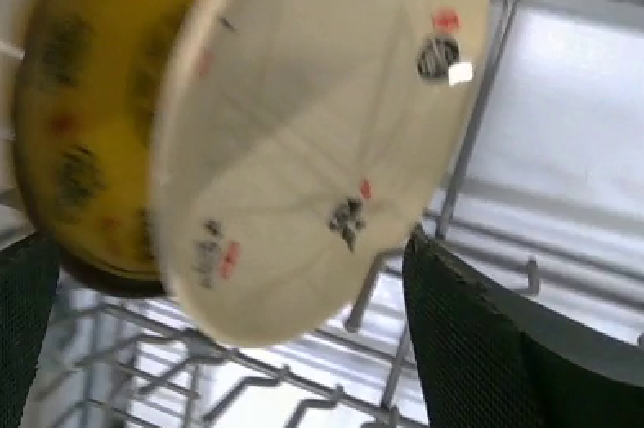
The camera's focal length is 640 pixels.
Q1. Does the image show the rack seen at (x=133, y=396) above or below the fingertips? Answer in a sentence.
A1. In the image, the rack seen at (x=133, y=396) is below the fingertips.

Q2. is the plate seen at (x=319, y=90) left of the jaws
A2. nope

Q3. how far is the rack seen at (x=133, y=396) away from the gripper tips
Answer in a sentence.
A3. It measures 9.0 inches.

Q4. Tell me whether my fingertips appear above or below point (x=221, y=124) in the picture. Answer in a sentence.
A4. The fingertips appear below point (x=221, y=124) in the picture.

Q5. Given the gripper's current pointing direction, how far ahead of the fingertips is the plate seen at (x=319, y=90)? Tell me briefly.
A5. About 2.5 inches along the axis.

